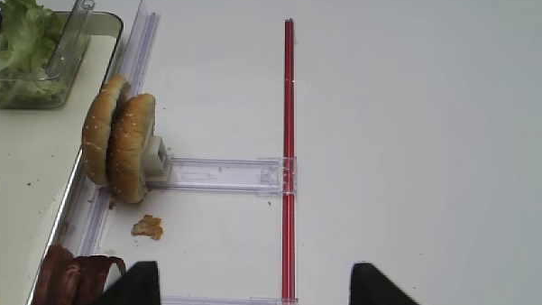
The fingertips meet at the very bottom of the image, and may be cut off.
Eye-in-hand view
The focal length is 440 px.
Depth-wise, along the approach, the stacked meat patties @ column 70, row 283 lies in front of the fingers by 13.9 cm.
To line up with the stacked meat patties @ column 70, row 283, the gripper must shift left.
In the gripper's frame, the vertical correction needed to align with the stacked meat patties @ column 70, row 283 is 9.4 cm down.
